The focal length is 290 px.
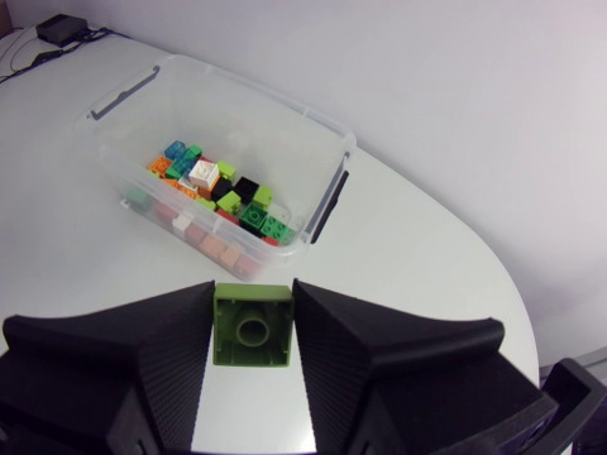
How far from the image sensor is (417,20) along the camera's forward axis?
339mm

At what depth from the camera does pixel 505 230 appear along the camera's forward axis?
21.32 inches

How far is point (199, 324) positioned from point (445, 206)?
62.9 cm

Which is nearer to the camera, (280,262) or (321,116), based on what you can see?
(280,262)

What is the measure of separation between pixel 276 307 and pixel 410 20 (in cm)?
46.4

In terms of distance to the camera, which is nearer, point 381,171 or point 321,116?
point 321,116

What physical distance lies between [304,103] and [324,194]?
0.37m

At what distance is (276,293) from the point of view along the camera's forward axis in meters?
0.10

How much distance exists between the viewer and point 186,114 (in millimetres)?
381

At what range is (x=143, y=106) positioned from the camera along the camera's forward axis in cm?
31.5

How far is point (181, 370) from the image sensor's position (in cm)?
6.0

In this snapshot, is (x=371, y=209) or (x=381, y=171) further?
(x=381, y=171)

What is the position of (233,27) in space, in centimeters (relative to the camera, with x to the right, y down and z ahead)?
(-13.1, -41.9, 48.2)

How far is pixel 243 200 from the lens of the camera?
418 mm

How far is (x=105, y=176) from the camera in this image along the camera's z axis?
0.39 m

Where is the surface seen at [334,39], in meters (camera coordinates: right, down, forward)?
(0.068, -0.329, 0.431)

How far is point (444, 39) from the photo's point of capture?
34.2 cm

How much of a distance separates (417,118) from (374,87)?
0.317ft

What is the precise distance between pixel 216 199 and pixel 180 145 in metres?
0.11

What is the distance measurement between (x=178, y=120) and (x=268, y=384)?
0.41 meters

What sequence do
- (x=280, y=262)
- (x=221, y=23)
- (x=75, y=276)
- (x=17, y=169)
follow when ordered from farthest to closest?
(x=221, y=23)
(x=17, y=169)
(x=75, y=276)
(x=280, y=262)

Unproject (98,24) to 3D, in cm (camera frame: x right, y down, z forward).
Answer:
(-65.1, -67.9, 58.7)

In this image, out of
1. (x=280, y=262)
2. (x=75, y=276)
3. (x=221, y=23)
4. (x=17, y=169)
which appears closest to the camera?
(x=280, y=262)
